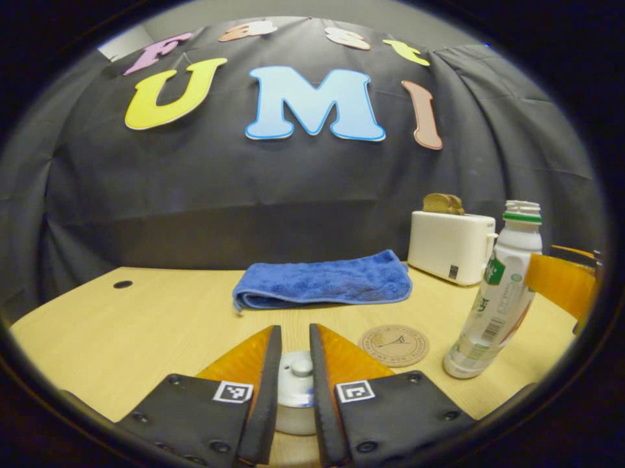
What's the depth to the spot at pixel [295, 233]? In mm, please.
578 mm, roughly.
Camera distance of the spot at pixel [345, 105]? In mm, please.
It's about 513 mm away.
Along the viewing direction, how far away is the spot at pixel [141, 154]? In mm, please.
443 mm from the camera.
